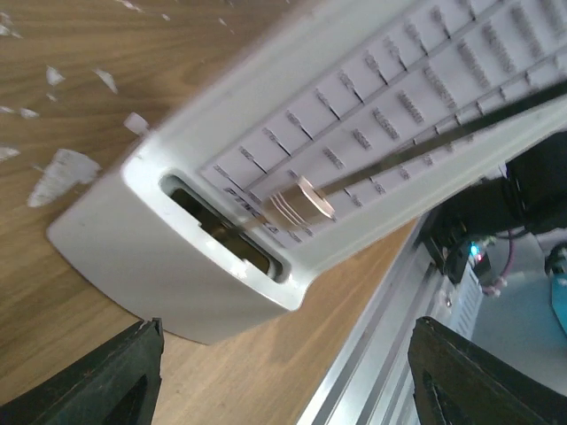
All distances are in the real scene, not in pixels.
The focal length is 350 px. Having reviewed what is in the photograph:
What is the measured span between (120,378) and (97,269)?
0.248 feet

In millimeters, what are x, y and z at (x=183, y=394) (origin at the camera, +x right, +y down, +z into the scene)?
(-44, 80, 156)

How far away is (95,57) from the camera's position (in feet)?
0.589

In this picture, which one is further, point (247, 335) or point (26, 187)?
point (247, 335)

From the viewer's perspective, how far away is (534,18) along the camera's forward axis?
7.7 centimetres

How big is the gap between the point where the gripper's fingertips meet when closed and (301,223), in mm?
33

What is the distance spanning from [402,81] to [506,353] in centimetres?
43.7

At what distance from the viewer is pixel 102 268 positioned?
135 mm

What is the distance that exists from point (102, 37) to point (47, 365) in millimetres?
163

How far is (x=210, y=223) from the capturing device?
12.2cm

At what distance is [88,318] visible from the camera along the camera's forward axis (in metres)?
0.141

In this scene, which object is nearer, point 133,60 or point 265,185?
point 265,185

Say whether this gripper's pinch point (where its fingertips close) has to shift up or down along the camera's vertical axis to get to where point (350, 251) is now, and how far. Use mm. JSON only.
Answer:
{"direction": "up", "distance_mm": 22}

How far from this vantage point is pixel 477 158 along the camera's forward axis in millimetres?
97

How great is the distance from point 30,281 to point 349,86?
0.135m

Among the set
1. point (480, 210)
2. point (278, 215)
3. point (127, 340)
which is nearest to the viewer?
point (127, 340)

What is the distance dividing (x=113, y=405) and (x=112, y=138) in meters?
0.137

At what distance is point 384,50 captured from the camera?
0.084 meters

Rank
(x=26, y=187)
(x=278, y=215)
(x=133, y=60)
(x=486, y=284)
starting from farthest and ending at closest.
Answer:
1. (x=486, y=284)
2. (x=133, y=60)
3. (x=26, y=187)
4. (x=278, y=215)

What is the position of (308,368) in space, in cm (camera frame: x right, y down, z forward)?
(1.6, 9.1, 20.7)

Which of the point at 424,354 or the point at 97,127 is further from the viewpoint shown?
the point at 97,127

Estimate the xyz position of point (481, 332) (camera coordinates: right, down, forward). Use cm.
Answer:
(21.7, 12.7, 37.5)

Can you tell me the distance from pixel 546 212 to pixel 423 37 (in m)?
0.327

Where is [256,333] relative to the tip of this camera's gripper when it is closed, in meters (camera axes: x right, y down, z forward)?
(-0.015, 0.030, 0.095)

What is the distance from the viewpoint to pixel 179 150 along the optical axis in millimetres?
106

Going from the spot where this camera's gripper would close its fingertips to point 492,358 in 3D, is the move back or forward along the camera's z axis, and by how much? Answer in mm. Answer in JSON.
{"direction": "back", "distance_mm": 28}

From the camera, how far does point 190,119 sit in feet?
0.325
